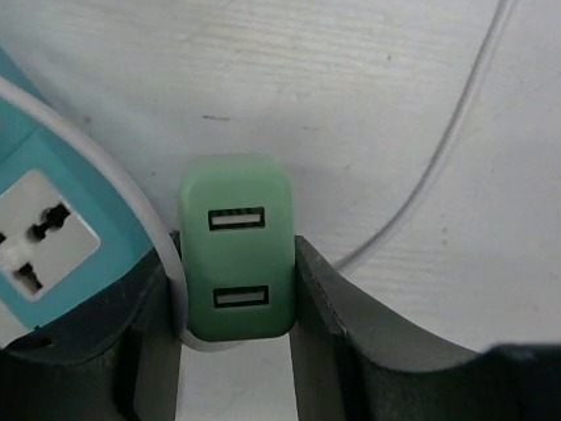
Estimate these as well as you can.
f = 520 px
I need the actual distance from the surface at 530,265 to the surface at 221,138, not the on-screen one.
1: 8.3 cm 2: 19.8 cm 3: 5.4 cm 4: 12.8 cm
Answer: 4: 12.8 cm
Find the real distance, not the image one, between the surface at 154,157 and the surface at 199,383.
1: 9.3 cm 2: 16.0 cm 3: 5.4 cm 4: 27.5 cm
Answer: 1: 9.3 cm
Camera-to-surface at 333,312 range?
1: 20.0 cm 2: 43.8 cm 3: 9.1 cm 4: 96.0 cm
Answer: 3: 9.1 cm
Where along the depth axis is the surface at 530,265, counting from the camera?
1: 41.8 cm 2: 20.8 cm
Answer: 2: 20.8 cm
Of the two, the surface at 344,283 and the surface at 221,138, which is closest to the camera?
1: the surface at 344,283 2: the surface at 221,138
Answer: 1: the surface at 344,283
